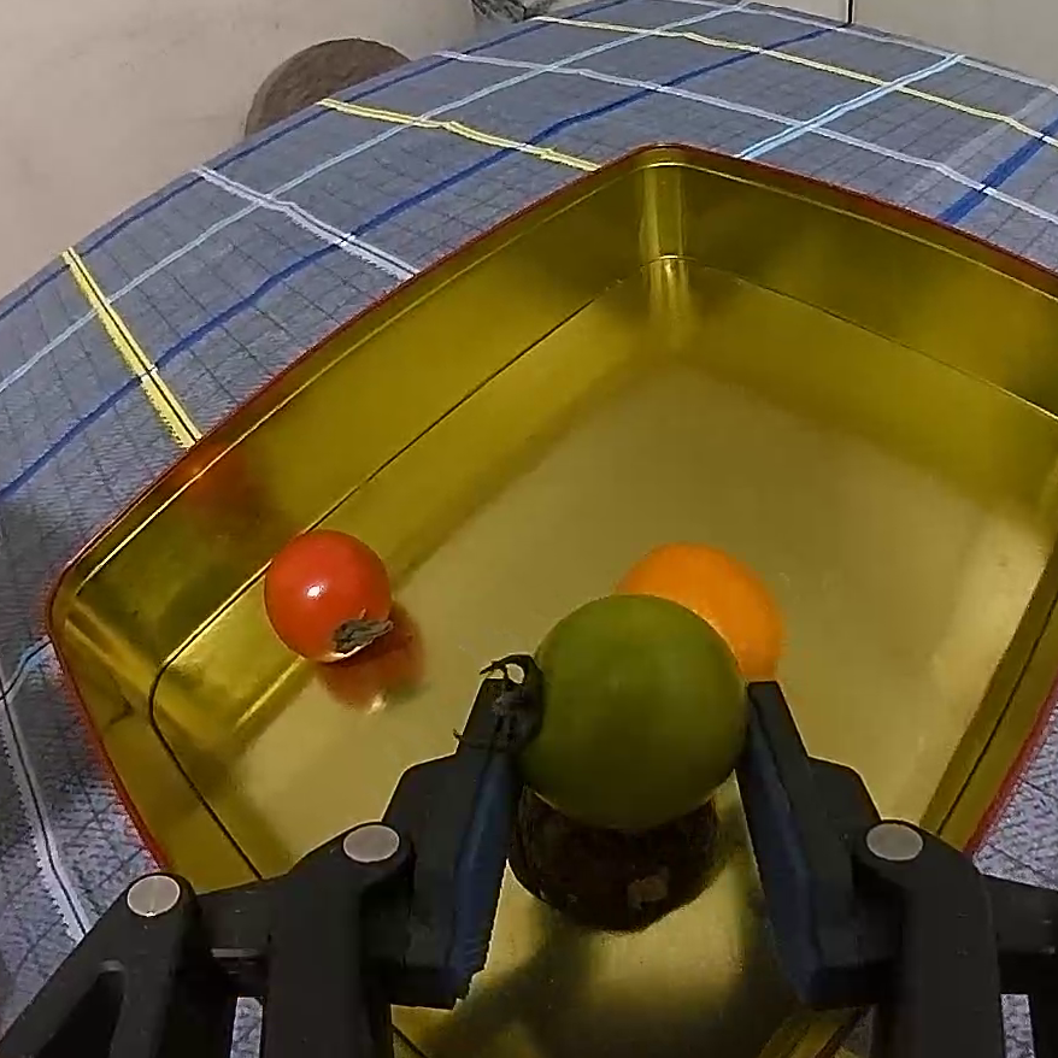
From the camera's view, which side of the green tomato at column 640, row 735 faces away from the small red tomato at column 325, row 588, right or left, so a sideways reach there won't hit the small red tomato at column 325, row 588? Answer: Right.
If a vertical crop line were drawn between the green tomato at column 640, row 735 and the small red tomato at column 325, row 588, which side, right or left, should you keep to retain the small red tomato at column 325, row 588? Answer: Left.
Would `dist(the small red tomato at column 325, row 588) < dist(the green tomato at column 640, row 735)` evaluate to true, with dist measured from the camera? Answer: No.
